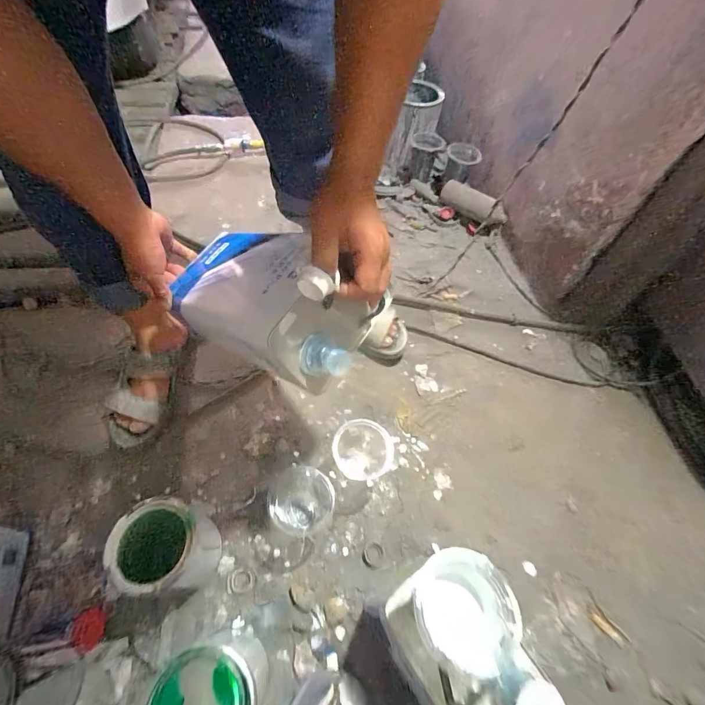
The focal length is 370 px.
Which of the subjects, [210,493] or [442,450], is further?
[442,450]

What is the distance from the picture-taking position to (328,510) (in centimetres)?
60.3

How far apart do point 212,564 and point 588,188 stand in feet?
3.08

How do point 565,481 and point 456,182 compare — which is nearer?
point 565,481

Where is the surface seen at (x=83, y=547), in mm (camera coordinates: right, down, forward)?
(-407, 295, 540)

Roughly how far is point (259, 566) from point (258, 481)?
4.89 inches

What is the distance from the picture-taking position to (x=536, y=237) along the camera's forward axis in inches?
35.97

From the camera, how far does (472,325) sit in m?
0.86

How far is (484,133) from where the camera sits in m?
1.01

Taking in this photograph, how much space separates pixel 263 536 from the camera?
57.2 cm

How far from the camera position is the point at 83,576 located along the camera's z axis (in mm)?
516

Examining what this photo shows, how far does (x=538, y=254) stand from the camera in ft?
2.99

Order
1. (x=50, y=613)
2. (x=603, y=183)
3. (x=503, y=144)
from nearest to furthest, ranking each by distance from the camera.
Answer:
(x=50, y=613) < (x=603, y=183) < (x=503, y=144)

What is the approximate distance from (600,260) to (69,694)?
1124 mm

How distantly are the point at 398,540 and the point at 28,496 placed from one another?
577 millimetres

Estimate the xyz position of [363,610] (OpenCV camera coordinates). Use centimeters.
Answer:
(1.3, 36.7, 53.3)

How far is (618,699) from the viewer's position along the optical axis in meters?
0.53

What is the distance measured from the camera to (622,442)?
0.77 meters

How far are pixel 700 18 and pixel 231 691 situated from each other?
1027mm

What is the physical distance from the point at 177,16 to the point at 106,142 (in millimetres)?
2343

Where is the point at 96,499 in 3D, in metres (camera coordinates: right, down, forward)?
(-0.418, 0.238, 0.580)

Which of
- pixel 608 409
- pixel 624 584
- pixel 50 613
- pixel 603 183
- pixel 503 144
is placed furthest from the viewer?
pixel 503 144
